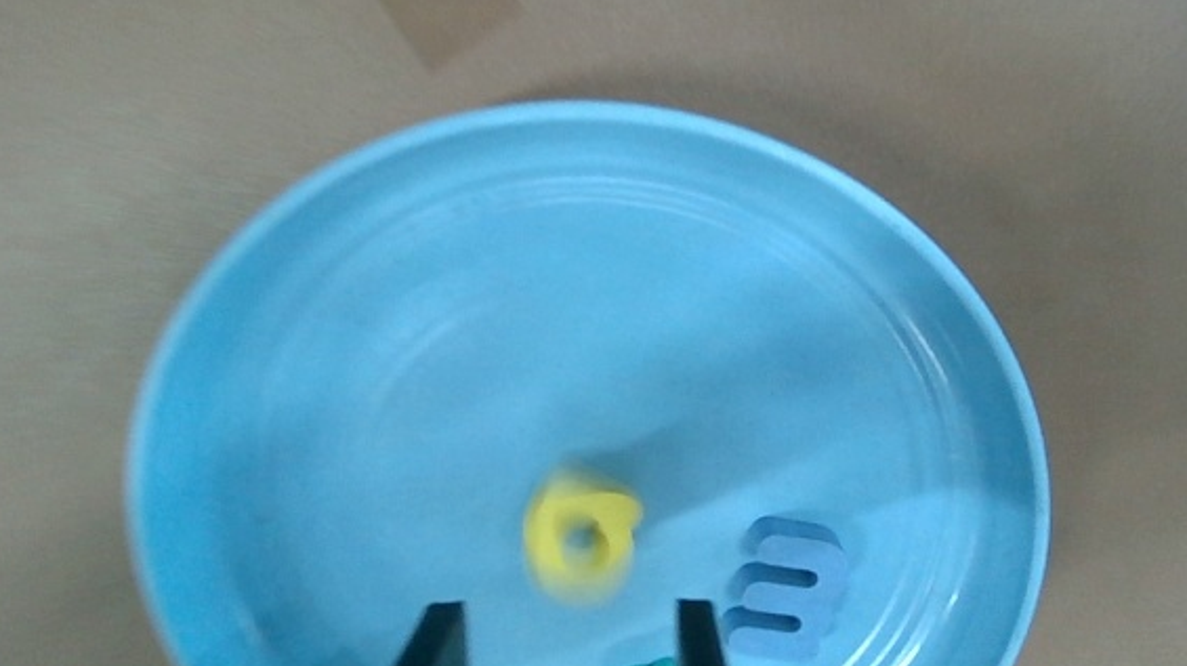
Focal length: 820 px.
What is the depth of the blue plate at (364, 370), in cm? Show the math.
Actual size ≈ 18.9 cm
Edge pixels: (143, 593), (1006, 340)
Size in pixels = √((1006 − 143)² + (593 − 340)²) = 899 px
Distance = focal length × actual size ÷ size in pixels = 820 × 18.9 ÷ 899 = 17.2 cm
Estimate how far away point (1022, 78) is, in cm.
16.5
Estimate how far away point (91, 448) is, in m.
0.197
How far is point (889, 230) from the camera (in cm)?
15.1
